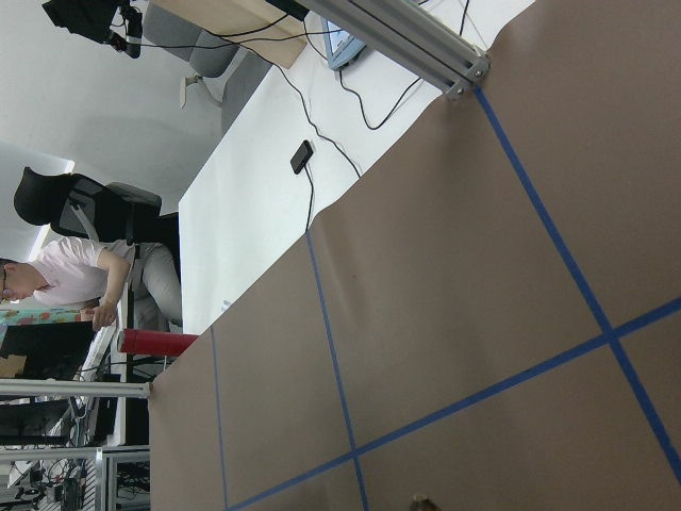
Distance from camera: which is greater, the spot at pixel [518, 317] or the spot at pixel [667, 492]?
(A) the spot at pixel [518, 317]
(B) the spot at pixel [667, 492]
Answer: A
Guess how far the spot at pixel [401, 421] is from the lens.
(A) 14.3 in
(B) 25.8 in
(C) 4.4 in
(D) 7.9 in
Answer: B
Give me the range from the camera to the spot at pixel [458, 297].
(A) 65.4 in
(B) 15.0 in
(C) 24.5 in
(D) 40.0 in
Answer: C
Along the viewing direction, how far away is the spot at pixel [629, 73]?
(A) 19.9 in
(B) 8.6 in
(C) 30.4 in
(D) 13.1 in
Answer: A
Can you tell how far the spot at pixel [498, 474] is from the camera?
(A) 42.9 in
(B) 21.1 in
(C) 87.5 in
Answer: B
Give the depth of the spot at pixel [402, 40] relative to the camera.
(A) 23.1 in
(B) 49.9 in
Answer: A
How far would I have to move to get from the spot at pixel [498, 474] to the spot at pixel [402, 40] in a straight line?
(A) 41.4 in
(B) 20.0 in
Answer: B
